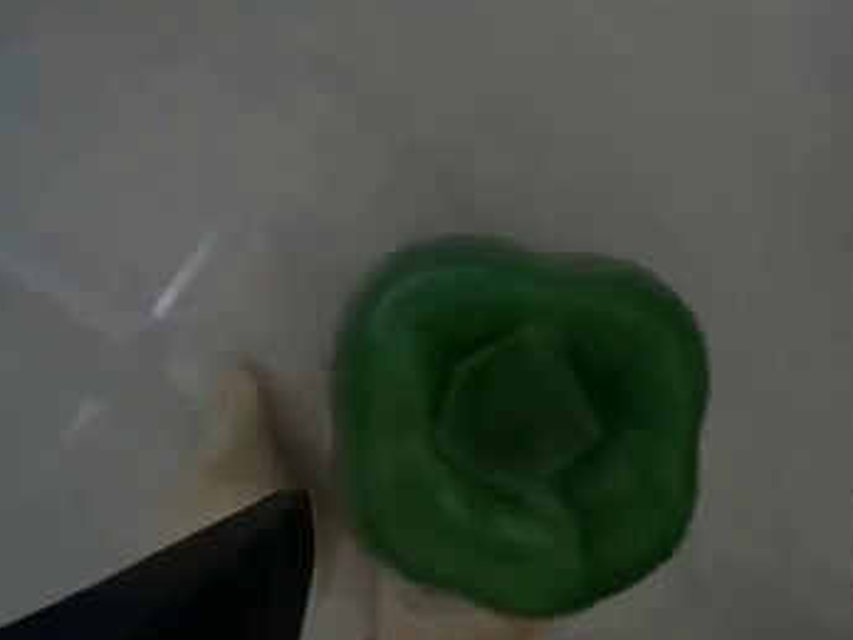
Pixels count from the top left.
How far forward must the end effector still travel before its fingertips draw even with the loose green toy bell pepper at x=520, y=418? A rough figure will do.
Estimated 3 cm.
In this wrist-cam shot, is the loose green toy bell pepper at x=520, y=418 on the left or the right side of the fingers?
Looks like left.
